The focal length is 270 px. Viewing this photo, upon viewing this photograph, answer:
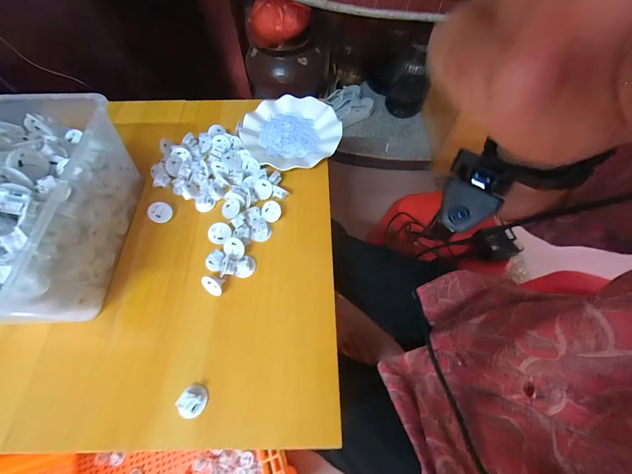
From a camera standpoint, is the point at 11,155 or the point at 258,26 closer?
the point at 11,155

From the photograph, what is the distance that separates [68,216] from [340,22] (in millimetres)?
1171

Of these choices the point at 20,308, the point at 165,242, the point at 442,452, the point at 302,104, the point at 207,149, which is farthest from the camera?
the point at 302,104

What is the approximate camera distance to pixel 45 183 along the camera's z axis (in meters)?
0.289

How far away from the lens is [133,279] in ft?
1.263

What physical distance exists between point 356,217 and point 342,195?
0.340ft

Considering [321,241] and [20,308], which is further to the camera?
[321,241]

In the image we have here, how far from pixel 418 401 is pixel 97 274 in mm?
472

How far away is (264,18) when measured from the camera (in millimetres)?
874

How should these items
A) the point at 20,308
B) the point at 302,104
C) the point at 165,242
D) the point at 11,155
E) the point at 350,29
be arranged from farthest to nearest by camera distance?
the point at 350,29, the point at 302,104, the point at 165,242, the point at 11,155, the point at 20,308

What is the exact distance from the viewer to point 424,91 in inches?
40.68

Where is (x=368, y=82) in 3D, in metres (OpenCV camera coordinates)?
(0.250, -0.737, 1.272)

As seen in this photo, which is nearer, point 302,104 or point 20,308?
point 20,308

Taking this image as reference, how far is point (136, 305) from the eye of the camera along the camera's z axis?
371mm

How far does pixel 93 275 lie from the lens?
34.7 centimetres

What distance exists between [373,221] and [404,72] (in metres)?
0.613

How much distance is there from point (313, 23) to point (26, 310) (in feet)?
4.166

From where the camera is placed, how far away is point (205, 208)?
436mm

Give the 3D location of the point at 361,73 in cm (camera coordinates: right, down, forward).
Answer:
(21.4, -76.6, 124.7)

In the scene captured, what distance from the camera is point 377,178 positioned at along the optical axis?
1.093 m

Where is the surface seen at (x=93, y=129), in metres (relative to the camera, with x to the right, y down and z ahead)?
(-0.296, -0.143, 0.355)

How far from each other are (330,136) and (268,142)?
116 millimetres

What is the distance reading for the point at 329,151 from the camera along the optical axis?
474 millimetres
